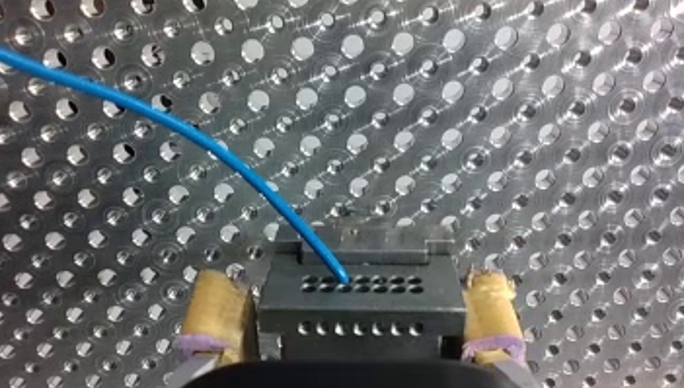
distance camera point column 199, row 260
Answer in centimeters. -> I'd estimate 27.1cm.
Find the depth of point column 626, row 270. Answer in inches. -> The depth is 10.6in.
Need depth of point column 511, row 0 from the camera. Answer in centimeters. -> About 22.7cm from the camera.
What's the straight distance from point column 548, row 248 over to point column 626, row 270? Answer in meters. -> 0.038m
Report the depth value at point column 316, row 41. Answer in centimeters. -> The camera is 23.4cm from point column 316, row 41.
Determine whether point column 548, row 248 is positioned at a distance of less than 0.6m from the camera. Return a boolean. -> True
